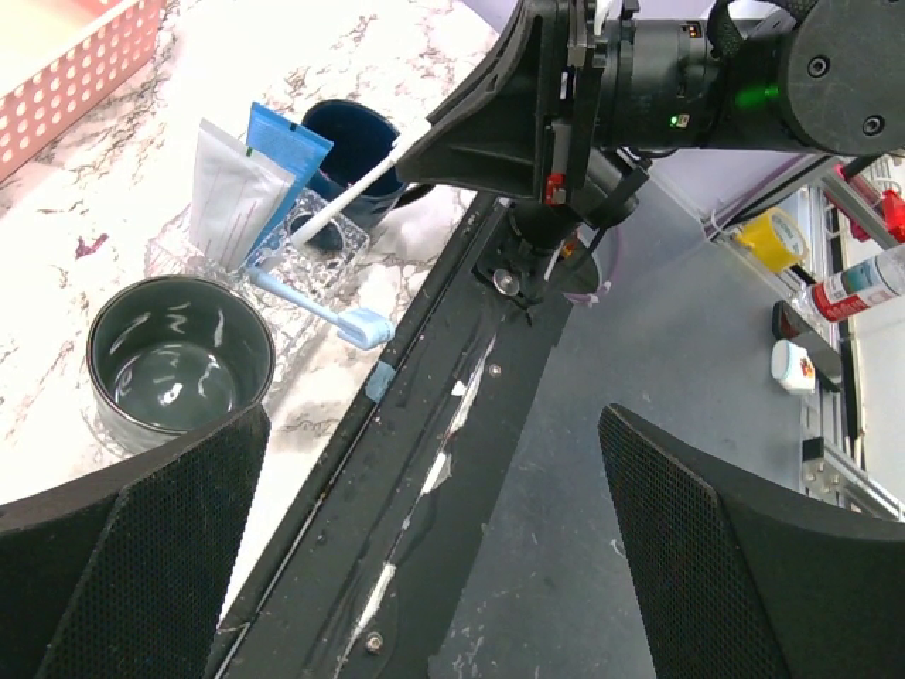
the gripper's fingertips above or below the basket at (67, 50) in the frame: below
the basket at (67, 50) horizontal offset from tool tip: 231 mm to the left
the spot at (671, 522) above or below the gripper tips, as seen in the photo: below
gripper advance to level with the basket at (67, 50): 272 mm
